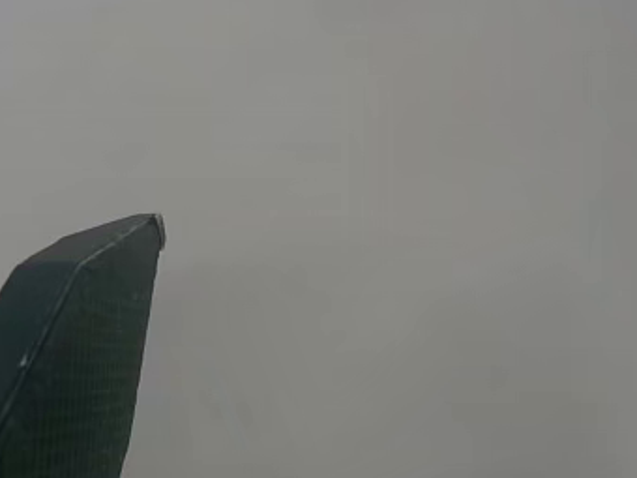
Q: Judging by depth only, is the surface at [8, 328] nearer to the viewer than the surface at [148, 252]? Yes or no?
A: yes
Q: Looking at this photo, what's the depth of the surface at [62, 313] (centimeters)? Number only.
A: 7.0
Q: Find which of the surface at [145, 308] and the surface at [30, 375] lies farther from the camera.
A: surface at [145, 308]
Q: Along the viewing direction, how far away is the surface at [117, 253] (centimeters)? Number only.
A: 8.4
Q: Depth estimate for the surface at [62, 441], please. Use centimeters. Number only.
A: 6.9
